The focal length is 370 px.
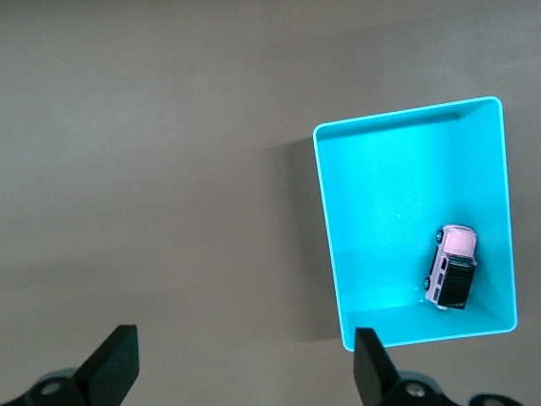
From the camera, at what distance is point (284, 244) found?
55.0cm

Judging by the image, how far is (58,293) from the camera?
57.4 cm

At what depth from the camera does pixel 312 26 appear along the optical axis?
0.495 meters

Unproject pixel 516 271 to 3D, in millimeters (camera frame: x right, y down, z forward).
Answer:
(364, 102, 537)

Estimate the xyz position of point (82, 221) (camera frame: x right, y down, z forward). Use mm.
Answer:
(-282, 27, 555)

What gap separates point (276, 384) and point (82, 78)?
54.1 centimetres

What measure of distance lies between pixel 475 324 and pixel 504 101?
30.3 centimetres

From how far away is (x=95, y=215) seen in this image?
55.2cm

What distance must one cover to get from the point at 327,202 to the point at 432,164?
15.9 cm

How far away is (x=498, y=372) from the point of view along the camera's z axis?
559 mm

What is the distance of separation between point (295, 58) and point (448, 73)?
0.212 metres

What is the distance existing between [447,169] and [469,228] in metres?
0.089

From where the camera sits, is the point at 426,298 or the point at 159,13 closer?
the point at 159,13

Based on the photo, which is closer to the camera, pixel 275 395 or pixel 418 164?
pixel 418 164

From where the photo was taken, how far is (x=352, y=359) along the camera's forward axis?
1.864ft

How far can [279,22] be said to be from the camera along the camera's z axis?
0.495 m

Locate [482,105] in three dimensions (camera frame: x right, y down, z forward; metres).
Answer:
(0.255, -0.117, 0.438)

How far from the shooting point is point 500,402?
9.6 centimetres

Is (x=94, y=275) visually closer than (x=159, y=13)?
No

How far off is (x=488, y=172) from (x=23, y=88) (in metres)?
0.641

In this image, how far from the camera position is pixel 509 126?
50.2 cm
